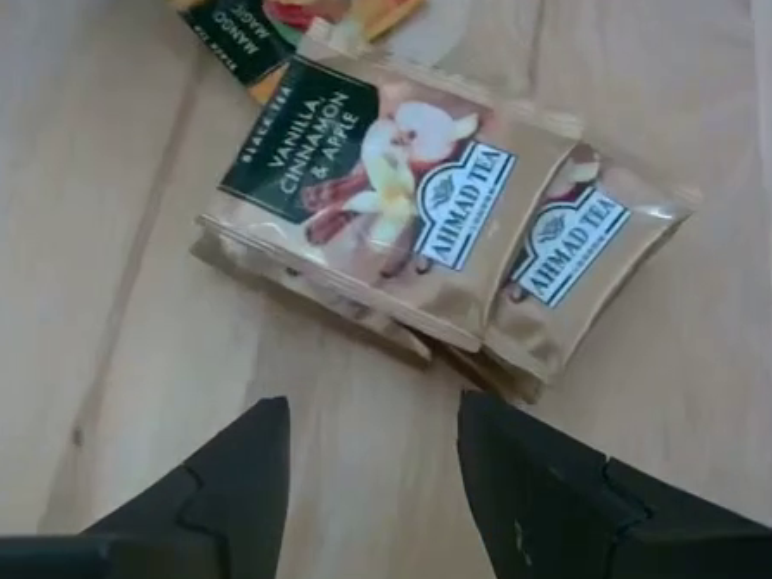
distance, fingertips to the beige sachets at pixel x=408, y=201:
5.2 cm
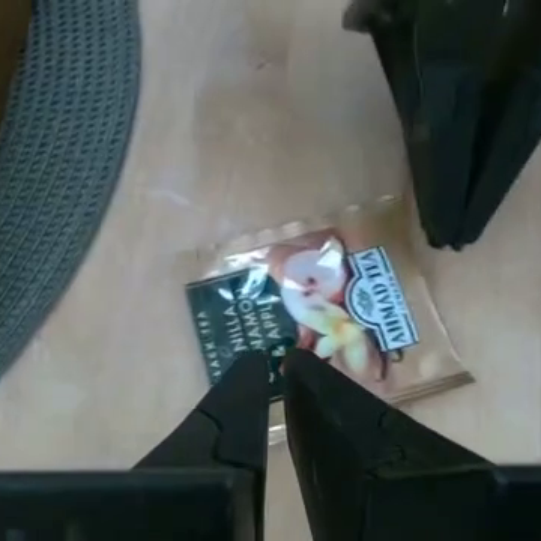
distance, fingertips to the pale beige tea sachet at pixel x=325, y=314:
5.3 cm
